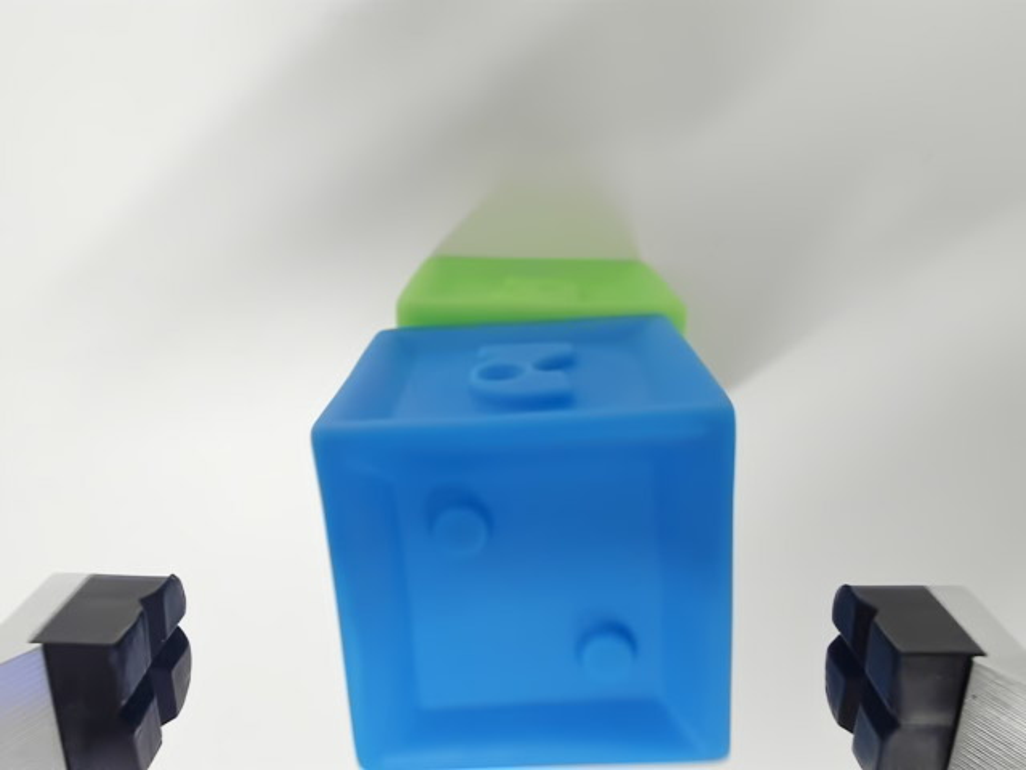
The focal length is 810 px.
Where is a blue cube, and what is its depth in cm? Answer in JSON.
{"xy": [529, 477], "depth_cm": 10.6}
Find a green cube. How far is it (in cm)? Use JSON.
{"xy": [454, 289], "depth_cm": 16.5}
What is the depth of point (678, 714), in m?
0.12
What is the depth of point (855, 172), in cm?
19.2
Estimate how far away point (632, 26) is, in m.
0.18
